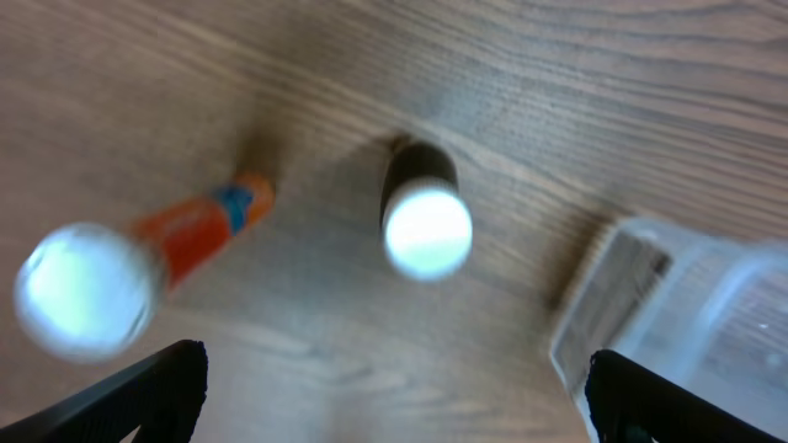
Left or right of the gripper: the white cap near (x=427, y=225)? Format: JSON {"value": "right"}
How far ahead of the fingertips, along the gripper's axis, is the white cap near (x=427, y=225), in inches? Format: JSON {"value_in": 1.8}
